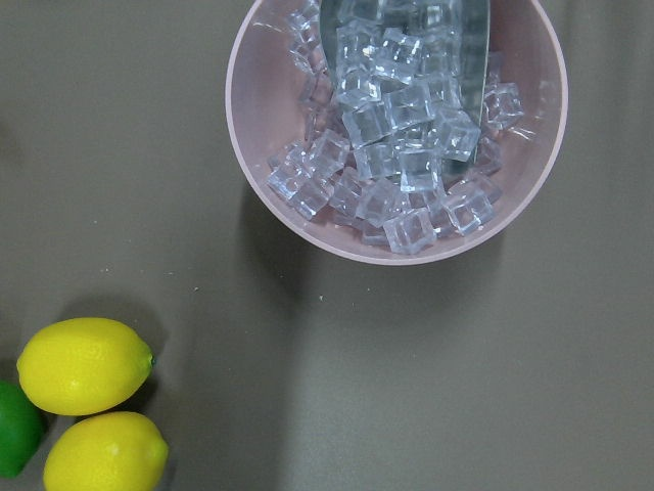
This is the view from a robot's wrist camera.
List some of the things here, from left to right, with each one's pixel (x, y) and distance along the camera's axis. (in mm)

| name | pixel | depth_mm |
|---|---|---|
| green lime | [21, 425] | 335 |
| yellow lemon | [75, 366] | 313 |
| yellow lemon | [117, 450] | 311 |
| pink bowl | [264, 85] | 319 |
| clear ice cube | [328, 154] | 312 |
| clear ice cube | [346, 194] | 313 |
| clear ice cube | [358, 87] | 289 |
| clear ice cube | [358, 42] | 288 |
| clear ice cube | [368, 124] | 289 |
| clear ice cube | [374, 161] | 291 |
| clear ice cube | [377, 203] | 299 |
| clear ice cube | [399, 55] | 285 |
| clear ice cube | [410, 232] | 296 |
| clear ice cube | [410, 105] | 284 |
| clear ice cube | [420, 169] | 285 |
| metal scoop | [475, 18] | 278 |
| clear ice cube | [488, 159] | 323 |
| clear ice cube | [503, 108] | 312 |

